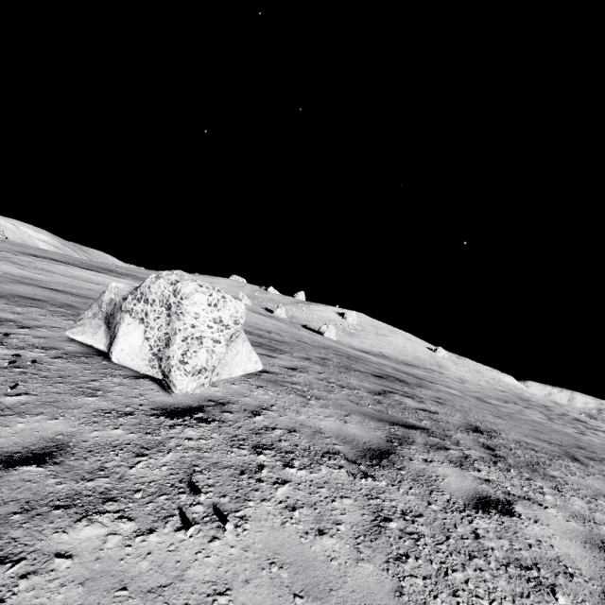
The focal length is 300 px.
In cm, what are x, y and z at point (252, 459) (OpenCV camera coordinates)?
(-45, 141, 271)

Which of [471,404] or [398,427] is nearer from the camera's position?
[398,427]

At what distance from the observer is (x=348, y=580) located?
173 cm

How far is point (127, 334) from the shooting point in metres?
3.23

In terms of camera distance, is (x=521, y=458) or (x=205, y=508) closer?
(x=205, y=508)

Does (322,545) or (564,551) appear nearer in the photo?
(322,545)

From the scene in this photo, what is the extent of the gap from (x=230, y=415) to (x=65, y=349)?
9.24 ft

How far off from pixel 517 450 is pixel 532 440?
233 cm

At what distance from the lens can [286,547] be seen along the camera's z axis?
1.85 m

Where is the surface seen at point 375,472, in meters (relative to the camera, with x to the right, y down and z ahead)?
(0.74, 1.71, 3.05)

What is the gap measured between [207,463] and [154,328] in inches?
60.1

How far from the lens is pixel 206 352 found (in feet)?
10.7

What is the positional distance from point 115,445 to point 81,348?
2888 millimetres

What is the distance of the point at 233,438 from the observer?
9.87 ft

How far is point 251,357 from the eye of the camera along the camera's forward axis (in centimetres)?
431

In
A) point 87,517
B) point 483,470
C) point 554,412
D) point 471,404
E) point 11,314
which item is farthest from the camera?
point 554,412

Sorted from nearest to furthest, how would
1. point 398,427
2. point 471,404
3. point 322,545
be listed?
point 322,545
point 398,427
point 471,404

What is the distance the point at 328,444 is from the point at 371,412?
201 centimetres

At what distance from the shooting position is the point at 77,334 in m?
3.61

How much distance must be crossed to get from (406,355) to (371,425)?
58.3 metres

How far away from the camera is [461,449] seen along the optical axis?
14.4ft

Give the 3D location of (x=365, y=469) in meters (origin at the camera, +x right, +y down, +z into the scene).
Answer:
(0.64, 1.69, 3.06)

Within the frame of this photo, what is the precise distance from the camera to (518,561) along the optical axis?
7.39 feet
